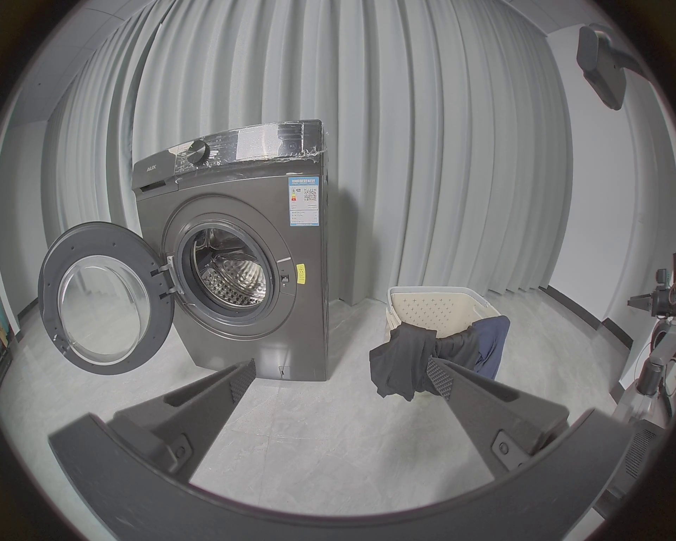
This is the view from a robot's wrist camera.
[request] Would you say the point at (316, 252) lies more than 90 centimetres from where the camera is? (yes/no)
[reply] No.
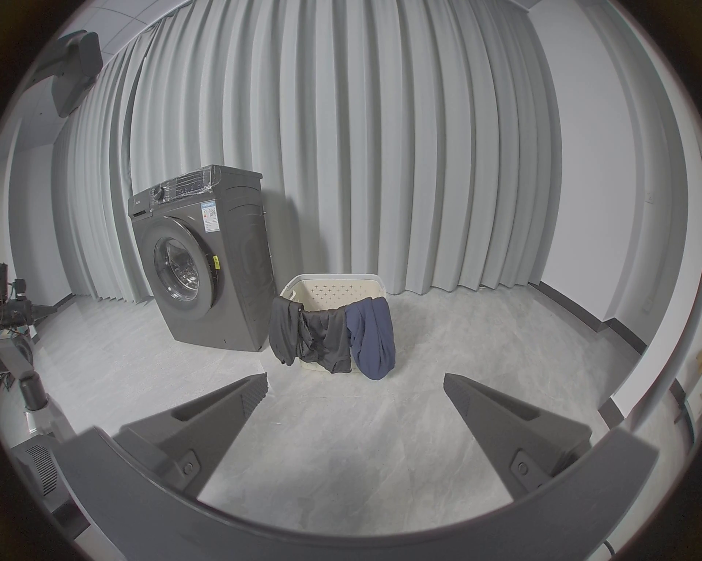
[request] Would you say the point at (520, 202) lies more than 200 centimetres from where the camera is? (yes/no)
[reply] No.
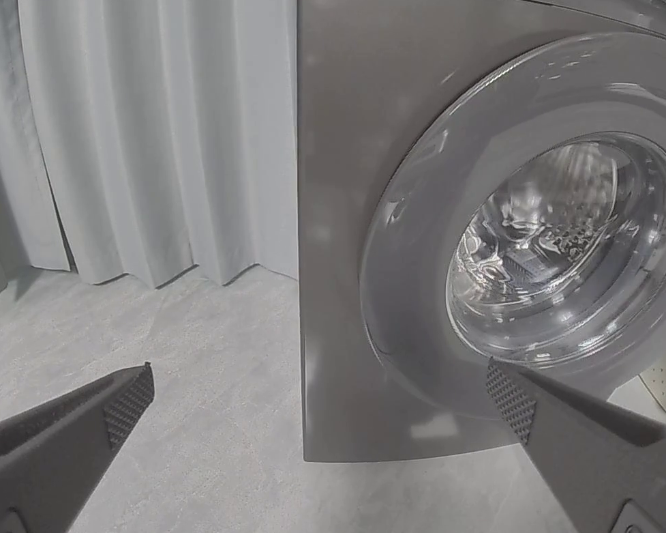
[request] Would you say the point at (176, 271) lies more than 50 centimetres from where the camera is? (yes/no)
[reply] Yes.
